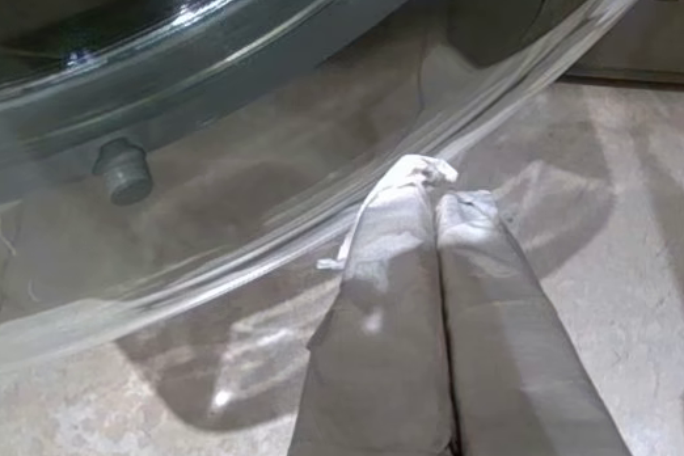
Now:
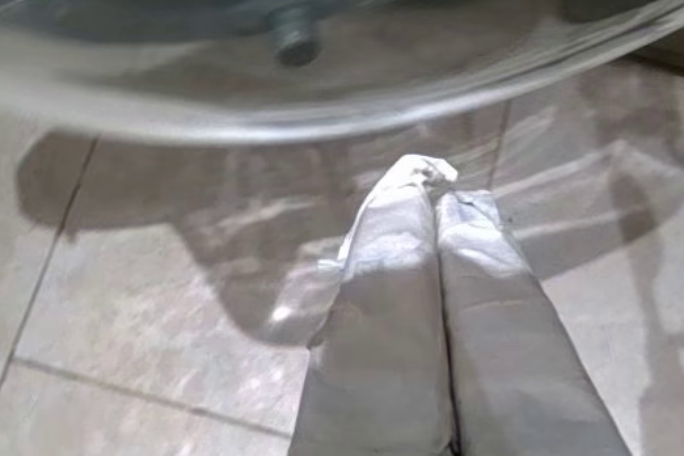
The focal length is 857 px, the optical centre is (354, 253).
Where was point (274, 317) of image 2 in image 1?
[216, 403]
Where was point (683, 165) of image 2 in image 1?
[605, 175]
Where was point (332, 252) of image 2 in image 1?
[264, 326]
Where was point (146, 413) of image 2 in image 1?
out of view
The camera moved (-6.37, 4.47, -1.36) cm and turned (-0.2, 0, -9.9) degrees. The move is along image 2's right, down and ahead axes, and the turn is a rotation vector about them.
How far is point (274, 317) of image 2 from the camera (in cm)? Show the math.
In image 1: (216, 403)
Lens distortion: small
Without the rotation = (216, 403) rotated by (0.2, 0, 9.9) degrees = (193, 374)
Parallax in x = 193 - 274 = -81 px
Pixels from centre = 193 - 354 = -161 px
Depth = (focal length * move right - pixels from centre * move ahead) / parallax = (857 * (-6.37) - (-161) * (-1.36)) / (-81) = (-5459.09 - 218.96) / (-81) = -5678.05 / (-81) = 70.1 cm
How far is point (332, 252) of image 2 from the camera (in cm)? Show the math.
In image 1: (264, 326)
Lens distortion: small
Without the rotation = (264, 326) rotated by (0.2, 0, 9.9) degrees = (253, 306)
Parallax in x = 253 - 332 = -79 px
Pixels from centre = 253 - 354 = -101 px
Depth = (focal length * move right - pixels from centre * move ahead) / parallax = (857 * (-6.37) - (-101) * (-1.36)) / (-79) = (-5459.09 - 137.36) / (-79) = -5596.45 / (-79) = 70.8 cm
